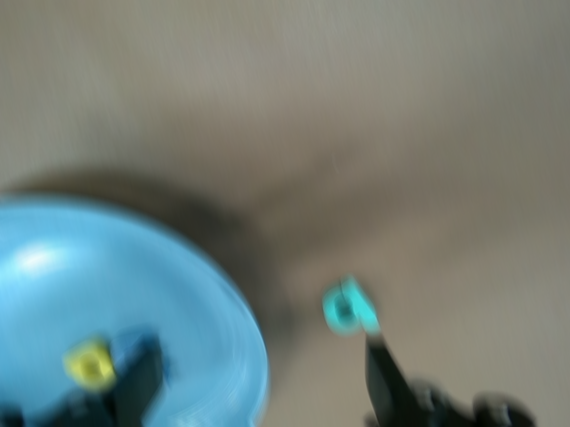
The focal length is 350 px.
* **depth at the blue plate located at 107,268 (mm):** 182
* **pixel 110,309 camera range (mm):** 192
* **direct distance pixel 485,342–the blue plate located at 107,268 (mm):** 232
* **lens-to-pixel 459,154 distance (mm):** 171
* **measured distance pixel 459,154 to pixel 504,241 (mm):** 61
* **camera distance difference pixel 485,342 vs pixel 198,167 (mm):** 51
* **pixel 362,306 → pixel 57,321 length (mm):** 172
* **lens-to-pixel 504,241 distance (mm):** 191
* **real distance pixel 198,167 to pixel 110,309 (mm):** 97
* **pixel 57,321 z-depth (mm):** 193
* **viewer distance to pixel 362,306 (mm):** 195
